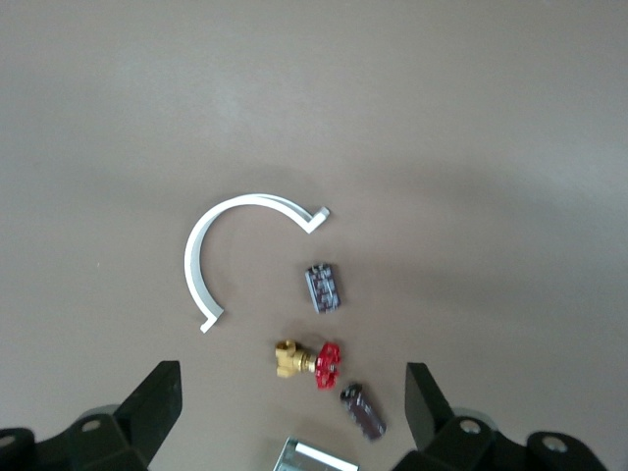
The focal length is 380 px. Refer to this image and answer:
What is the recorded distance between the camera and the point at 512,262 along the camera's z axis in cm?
39.8

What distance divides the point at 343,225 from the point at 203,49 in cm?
23.1

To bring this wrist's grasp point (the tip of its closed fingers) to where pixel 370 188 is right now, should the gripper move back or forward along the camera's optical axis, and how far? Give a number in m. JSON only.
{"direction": "forward", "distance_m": 0.234}

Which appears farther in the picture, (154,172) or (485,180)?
(154,172)

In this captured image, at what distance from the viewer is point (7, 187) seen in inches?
17.74

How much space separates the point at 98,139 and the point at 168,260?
155mm

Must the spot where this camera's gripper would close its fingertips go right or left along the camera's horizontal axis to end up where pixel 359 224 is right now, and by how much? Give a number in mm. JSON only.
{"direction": "right", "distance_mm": 56}

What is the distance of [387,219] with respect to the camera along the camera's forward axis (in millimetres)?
404

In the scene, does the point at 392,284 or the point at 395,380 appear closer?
the point at 392,284

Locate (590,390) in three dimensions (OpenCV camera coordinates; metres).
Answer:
(0.305, 0.168, 0.421)

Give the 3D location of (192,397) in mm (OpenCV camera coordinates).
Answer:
(-162, 206, 491)

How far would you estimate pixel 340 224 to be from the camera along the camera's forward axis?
41.2cm

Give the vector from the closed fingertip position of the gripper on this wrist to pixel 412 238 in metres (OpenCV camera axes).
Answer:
(0.112, -0.063, 0.242)

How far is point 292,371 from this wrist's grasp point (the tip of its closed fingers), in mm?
286

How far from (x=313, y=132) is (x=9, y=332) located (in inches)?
18.89

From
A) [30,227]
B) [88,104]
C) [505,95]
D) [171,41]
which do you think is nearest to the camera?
[505,95]

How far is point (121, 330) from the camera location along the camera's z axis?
479mm

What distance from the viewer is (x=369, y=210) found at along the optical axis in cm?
40.4

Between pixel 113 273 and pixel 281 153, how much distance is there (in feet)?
0.839

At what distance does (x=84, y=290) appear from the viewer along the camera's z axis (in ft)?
1.550

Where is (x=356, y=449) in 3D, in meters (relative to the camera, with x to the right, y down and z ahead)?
(0.050, 0.267, 0.479)

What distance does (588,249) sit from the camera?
0.386 m

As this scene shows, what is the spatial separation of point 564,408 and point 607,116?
31.8 cm

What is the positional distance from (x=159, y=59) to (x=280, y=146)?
15.5 cm

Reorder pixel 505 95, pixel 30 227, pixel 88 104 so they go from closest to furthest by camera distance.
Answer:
1. pixel 505 95
2. pixel 88 104
3. pixel 30 227

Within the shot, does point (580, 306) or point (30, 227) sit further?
point (30, 227)

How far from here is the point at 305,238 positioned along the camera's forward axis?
0.421 meters
